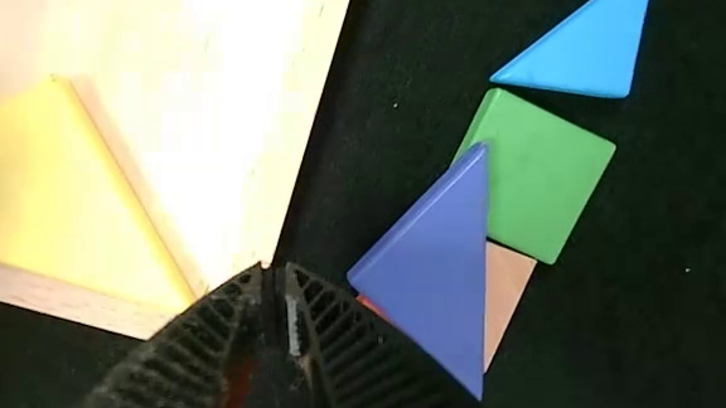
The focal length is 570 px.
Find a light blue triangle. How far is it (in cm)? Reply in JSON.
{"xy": [581, 37], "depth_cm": 14.4}
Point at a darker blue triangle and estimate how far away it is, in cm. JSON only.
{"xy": [431, 268], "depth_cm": 15.1}
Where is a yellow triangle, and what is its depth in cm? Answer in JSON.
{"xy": [33, 187], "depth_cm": 15.0}
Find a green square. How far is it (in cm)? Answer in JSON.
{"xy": [538, 171], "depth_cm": 15.2}
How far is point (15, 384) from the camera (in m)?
0.162
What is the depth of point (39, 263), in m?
0.153
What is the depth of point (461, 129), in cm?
15.5
